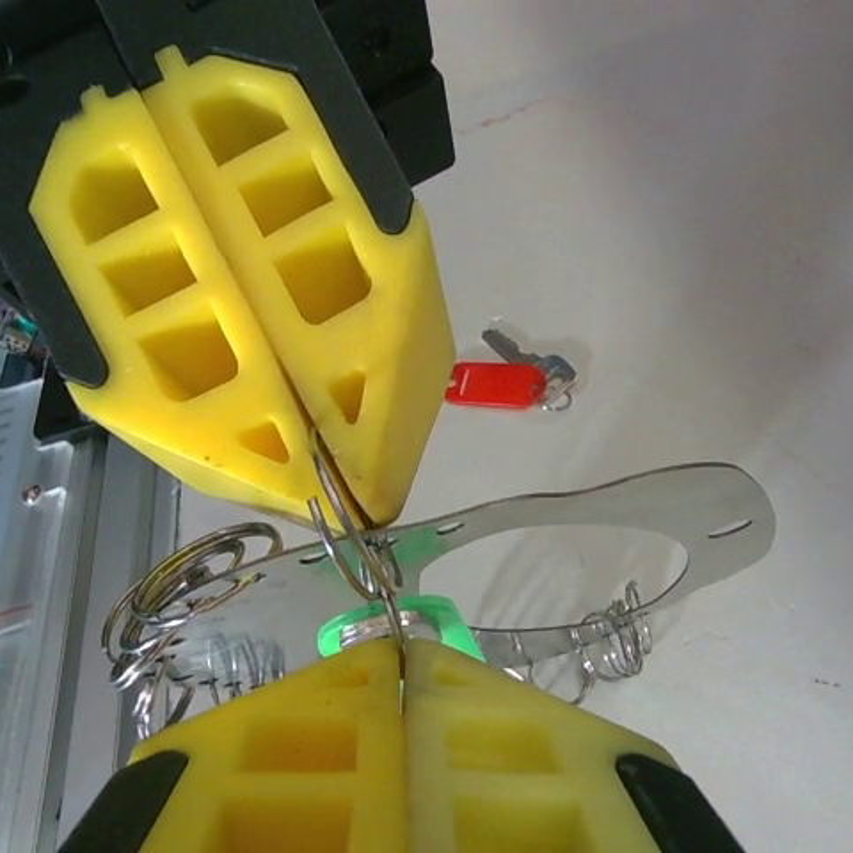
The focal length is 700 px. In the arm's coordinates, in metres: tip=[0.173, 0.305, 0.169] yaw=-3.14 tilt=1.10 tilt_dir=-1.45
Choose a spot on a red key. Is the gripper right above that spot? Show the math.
Red key: at (496, 384)
Going straight down, the gripper lands at: (513, 815)
Offset right in the picture ≈ 0.008 m (measured in the arm's xy plane; from this camera angle, the point appears left of the landing spot)
Offset up in the picture ≈ 0.166 m
Picture right, in the arm's axes = (cos(yaw), sin(yaw)) = (cos(-3.14), sin(-3.14)) = (-1.000, -0.002)
Picture up, in the arm's axes = (-sin(yaw), cos(yaw)) = (0.002, -1.000)
Move = offset right * picture right + offset up * picture up = 0.008 * (-1.000, -0.002) + 0.166 * (0.002, -1.000) = (-0.008, -0.166) m
Target = tip + move = (0.173, 0.305) + (-0.008, -0.166) = (0.165, 0.139) m
Distance to move = sqrt((-0.008)^2 + (-0.166)^2) = 0.166 m
Lined up (within 0.02 m)? 0.166 >= 0.02, so no
